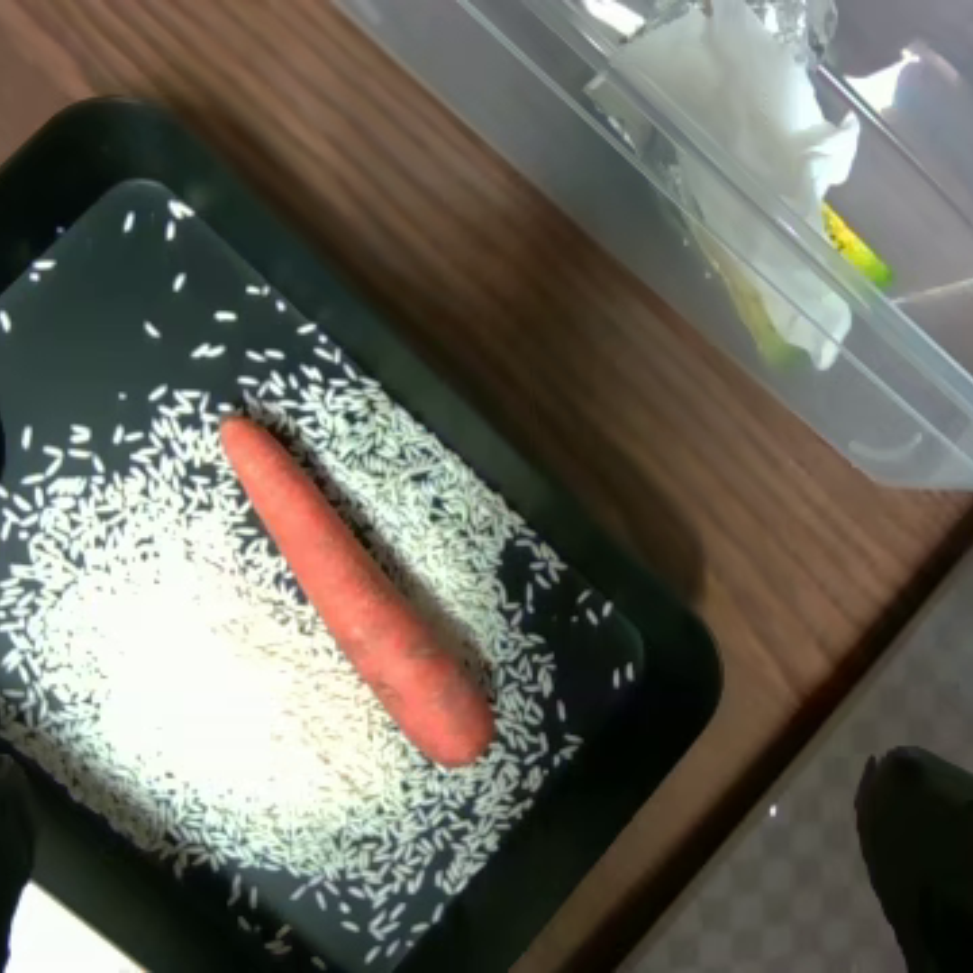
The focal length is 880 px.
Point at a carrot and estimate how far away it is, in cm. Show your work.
Position in the image: (409, 666)
Edge pixels: (224, 420), (477, 758)
Apparent span = sqrt((477 - 224)**2 + (758 - 420)**2) = 422 px
Actual span ~ 13.6 cm
Depth = focal length * actual span / apparent span = 880 * 13.6 / 422 = 28.4 cm
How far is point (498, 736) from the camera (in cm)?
31.2
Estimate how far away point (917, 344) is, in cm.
23.8
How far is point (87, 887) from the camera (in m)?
0.268
